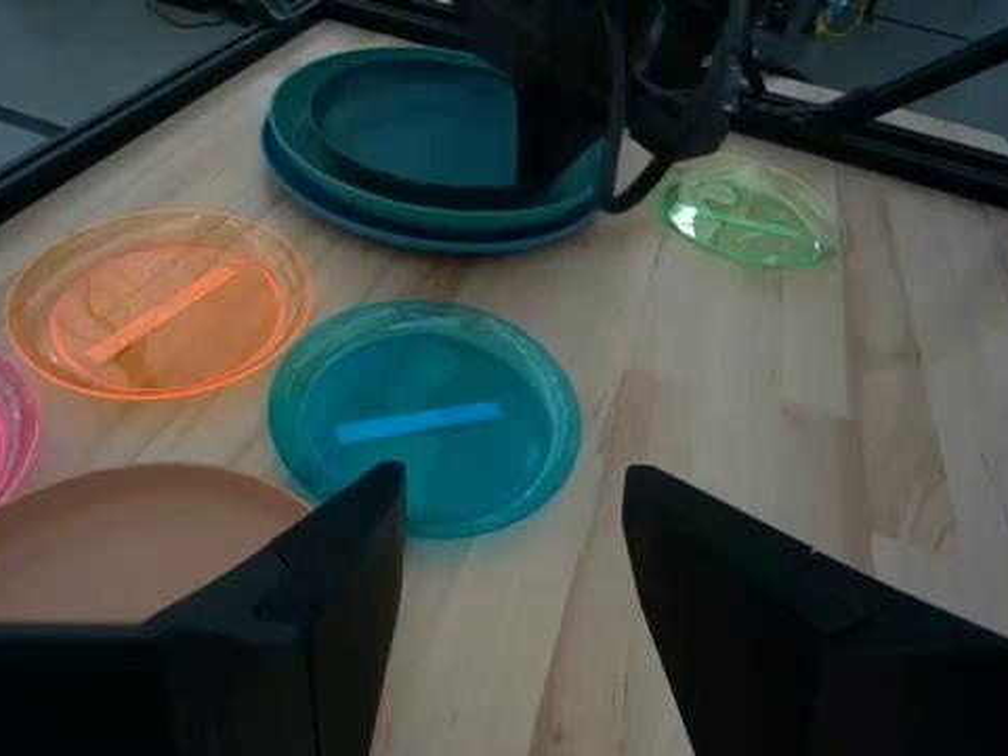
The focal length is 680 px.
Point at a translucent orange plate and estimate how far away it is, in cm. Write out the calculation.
Position in the image: (158, 305)
Endpoints: (9, 304), (309, 304)
Span in pixels = 309 − 9 = 300 px
Real span ≈ 16.2 cm
Distance from the camera = focal length × real span / span in pixels = 680 × 16.2 / 300 = 36.7 cm
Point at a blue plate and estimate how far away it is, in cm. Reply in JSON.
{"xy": [383, 232], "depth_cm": 43.2}
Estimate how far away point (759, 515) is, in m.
0.344
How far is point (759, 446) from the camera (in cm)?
37.6
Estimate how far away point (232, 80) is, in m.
0.586
